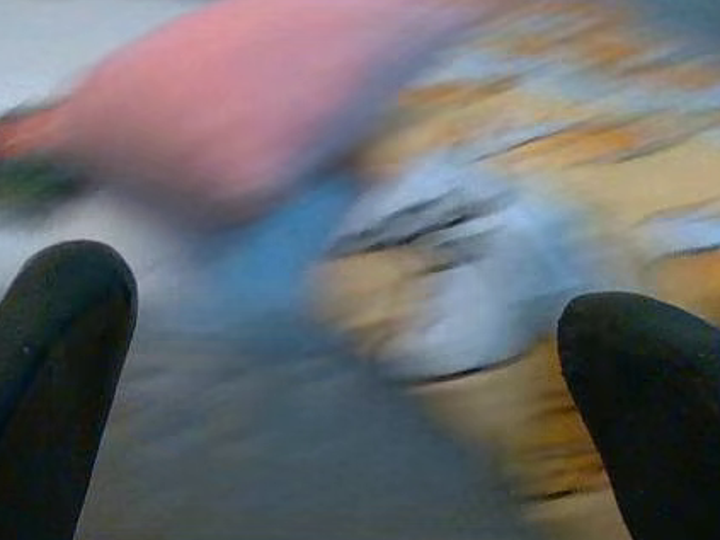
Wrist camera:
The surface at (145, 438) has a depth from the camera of 56.1 centimetres.
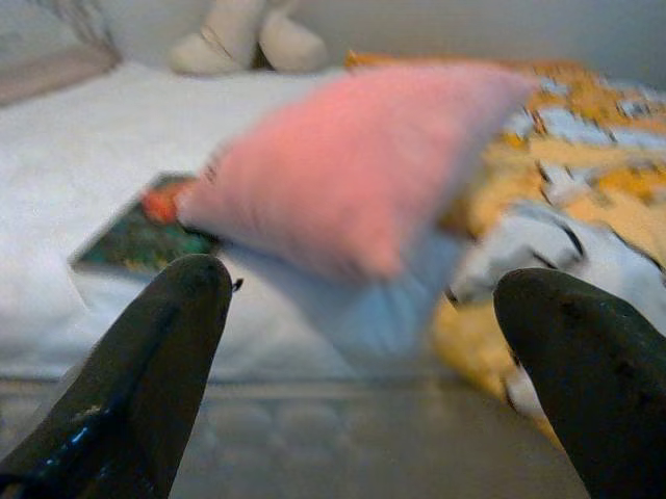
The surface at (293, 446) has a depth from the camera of 43.6 centimetres.
